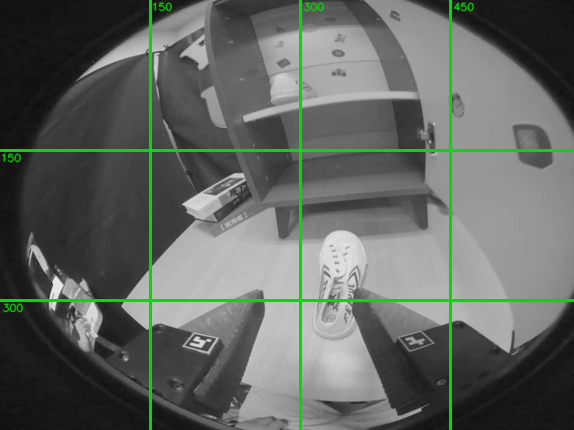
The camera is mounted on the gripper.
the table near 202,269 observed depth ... 0.461 m
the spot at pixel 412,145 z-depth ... 0.370 m
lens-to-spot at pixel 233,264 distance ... 0.447 m
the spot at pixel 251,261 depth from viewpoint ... 0.440 m
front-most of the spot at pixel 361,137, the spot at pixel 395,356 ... The spot at pixel 395,356
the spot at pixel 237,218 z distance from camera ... 0.625 m
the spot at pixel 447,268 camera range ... 0.260 m
